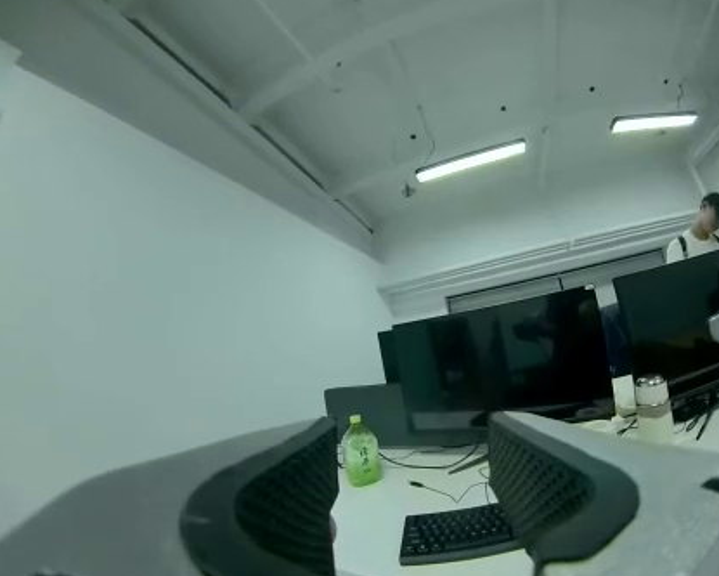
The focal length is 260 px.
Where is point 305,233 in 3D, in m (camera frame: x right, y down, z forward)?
(-0.555, -0.554, 2.681)

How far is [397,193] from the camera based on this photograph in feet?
12.447

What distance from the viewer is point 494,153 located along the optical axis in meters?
2.227

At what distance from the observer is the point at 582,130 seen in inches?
87.56

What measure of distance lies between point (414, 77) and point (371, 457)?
2.896 m

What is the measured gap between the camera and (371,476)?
658 millimetres

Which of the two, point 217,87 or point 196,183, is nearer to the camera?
point 196,183

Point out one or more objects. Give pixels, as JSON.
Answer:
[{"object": "keyboard", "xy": [456, 533]}]

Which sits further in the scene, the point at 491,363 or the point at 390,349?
the point at 390,349

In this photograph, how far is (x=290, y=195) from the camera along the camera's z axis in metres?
2.874

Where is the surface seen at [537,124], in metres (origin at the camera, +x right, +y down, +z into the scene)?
(1.880, -1.853, 2.173)

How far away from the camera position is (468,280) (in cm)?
354.4

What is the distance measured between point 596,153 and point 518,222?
157.9cm

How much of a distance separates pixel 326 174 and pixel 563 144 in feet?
10.502

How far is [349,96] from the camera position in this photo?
7.559 ft

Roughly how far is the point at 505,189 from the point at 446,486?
4.000 metres

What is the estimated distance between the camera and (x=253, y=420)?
5.270 ft
